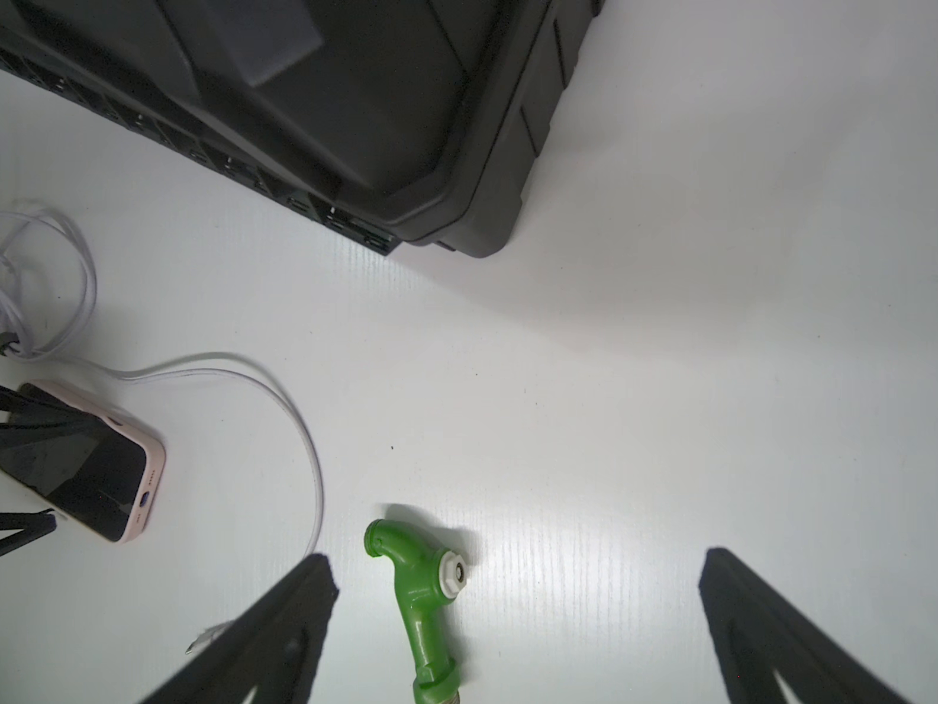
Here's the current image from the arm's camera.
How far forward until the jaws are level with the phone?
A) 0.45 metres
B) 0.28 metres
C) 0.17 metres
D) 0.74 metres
C) 0.17 metres
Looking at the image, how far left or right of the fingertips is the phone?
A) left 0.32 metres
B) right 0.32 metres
A) left 0.32 metres
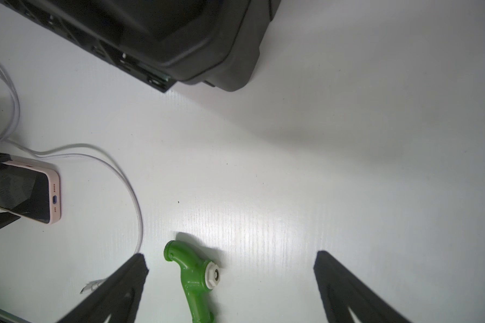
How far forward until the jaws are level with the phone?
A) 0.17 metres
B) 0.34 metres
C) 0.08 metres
A) 0.17 metres
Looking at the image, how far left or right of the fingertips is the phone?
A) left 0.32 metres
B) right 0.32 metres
A) left 0.32 metres
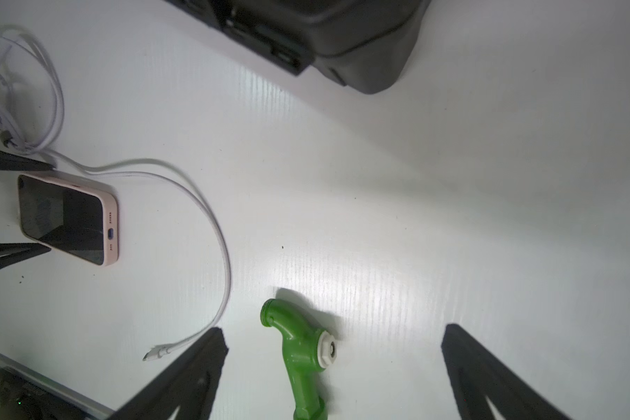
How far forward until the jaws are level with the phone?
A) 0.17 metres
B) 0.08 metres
A) 0.17 metres
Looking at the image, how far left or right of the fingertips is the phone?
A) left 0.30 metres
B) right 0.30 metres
A) left 0.30 metres
